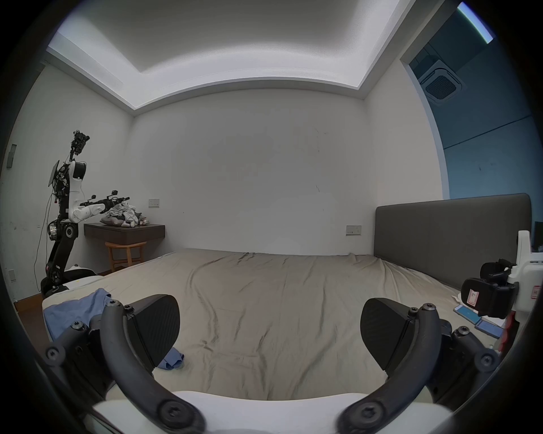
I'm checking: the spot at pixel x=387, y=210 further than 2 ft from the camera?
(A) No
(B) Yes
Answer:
B
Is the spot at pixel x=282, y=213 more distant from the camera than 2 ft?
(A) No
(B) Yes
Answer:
B
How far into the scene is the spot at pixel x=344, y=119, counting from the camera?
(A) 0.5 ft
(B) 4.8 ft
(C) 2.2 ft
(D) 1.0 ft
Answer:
B
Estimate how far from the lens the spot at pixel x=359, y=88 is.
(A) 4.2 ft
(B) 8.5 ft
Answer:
A
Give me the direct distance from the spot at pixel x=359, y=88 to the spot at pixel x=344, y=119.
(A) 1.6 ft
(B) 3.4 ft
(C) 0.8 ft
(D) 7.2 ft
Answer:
A
